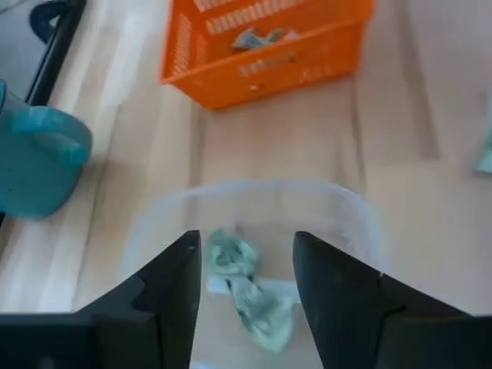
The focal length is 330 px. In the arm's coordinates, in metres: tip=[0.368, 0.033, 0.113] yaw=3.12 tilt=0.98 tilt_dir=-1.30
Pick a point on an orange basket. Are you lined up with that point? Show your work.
Orange basket: pixel (226, 76)
Going straight down, the gripper lands at: (309, 312)
Gap right in the image ~ -0.026 m
Gap up in the image ~ 0.155 m
Image right, in the arm's axes = (cos(yaw), sin(yaw)) = (cos(3.12), sin(3.12)) = (-1.000, 0.022)
Image up, in the arm's axes = (-sin(yaw), cos(yaw)) = (-0.022, -1.000)
Move = gap right * image right + gap up * image up = -0.026 * (-1.000, 0.022) + 0.155 * (-0.022, -1.000) = (0.023, -0.156) m
Target = tip + move = (0.368, 0.033) + (0.023, -0.156) = (0.391, -0.123) m
Distance to move = sqrt(0.023**2 + (-0.156)**2) = 0.158 m
Lined up (within 0.02 m)? 0.158 >= 0.02, so no
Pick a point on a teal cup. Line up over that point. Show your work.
Teal cup: pixel (2, 150)
Going straight down, the gripper lands at: (309, 312)
Gap right in the image ~ -0.205 m
Gap up in the image ~ 0.124 m
Image right, in the arm's axes = (cos(yaw), sin(yaw)) = (cos(3.12), sin(3.12)) = (-1.000, 0.022)
Image up, in the arm's axes = (-sin(yaw), cos(yaw)) = (-0.022, -1.000)
Move = gap right * image right + gap up * image up = -0.205 * (-1.000, 0.022) + 0.124 * (-0.022, -1.000) = (0.202, -0.129) m
Target = tip + move = (0.368, 0.033) + (0.202, -0.129) = (0.570, -0.096) m
Distance to move = sqrt(0.202**2 + (-0.129)**2) = 0.240 m
Lined up before moving (within 0.02 m)? 0.240 >= 0.02, so no
